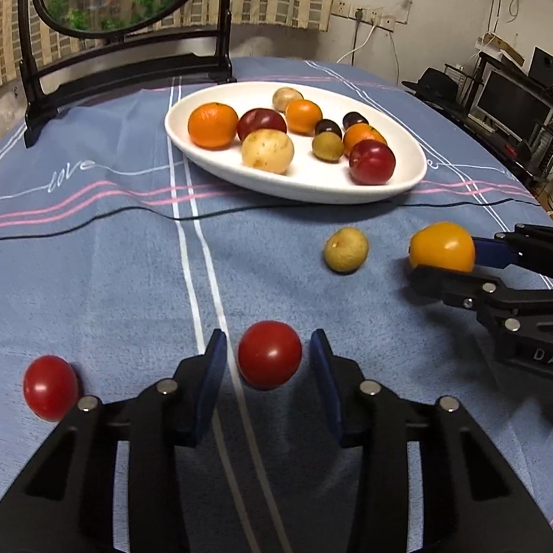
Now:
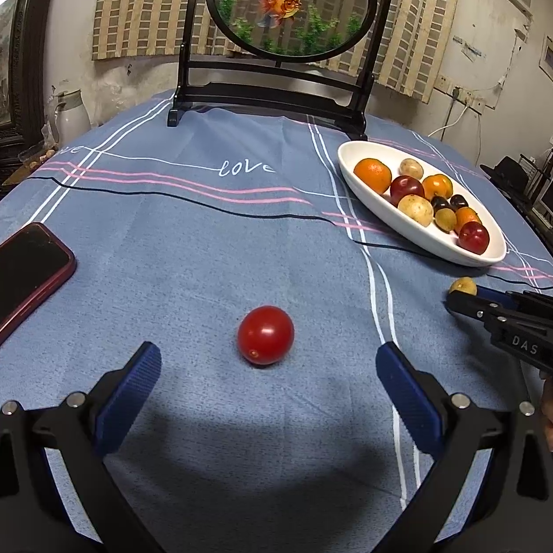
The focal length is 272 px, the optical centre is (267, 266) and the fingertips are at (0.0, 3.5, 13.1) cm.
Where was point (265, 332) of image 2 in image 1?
[38, 389]
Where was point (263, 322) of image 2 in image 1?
[37, 377]
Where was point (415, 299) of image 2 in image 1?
[265, 280]
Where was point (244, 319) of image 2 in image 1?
[25, 376]
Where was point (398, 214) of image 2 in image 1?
[224, 166]
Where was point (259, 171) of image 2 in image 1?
[77, 172]
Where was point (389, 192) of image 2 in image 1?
[237, 135]
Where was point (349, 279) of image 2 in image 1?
[159, 281]
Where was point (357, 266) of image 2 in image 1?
[166, 260]
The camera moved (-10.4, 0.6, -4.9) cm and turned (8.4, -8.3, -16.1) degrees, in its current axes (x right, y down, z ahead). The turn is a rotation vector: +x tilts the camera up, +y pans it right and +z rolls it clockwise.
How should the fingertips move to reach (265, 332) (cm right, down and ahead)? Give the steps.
In image 1: (38, 389)
Lens distortion: too large to triangulate
Depth ≈ 13.3 cm
Right of the camera = (x - centre x) · depth / focal length = (265 - 267) · 13.3 / 272 = -0.1 cm
Down from the camera = (y - centre y) · depth / focal length = (332 - 266) · 13.3 / 272 = 3.2 cm
From the fingertips = (right, down, depth) - fingertips = (-0.1, 3.2, 13.3) - (0.0, 3.5, 13.1) = (-0.1, -0.3, 0.2) cm
Between the fingers? yes
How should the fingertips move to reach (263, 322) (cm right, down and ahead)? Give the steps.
In image 1: (37, 377)
Lens distortion: too large to triangulate
Depth ≈ 13.5 cm
Right of the camera = (x - centre x) · depth / focal length = (263 - 267) · 13.5 / 272 = -0.2 cm
Down from the camera = (y - centre y) · depth / focal length = (322 - 266) · 13.5 / 272 = 2.8 cm
From the fingertips = (right, down, depth) - fingertips = (-0.2, 2.8, 13.5) - (0.0, 3.5, 13.1) = (-0.2, -0.7, 0.4) cm
Between the fingers? maybe
